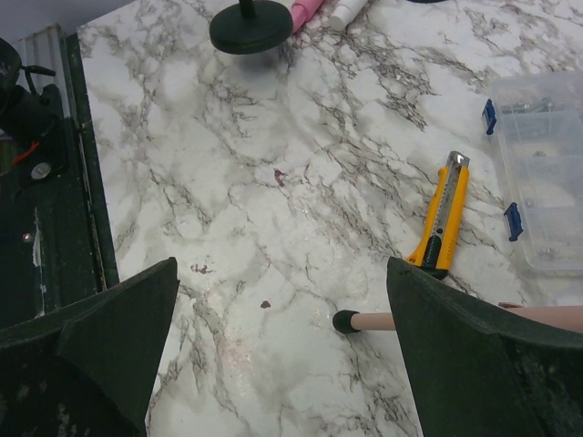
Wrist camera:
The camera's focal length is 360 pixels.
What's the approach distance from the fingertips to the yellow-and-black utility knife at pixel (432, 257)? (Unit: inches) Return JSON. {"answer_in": 3.8}
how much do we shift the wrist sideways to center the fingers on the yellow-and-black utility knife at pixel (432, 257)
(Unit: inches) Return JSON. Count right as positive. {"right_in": 5.0}
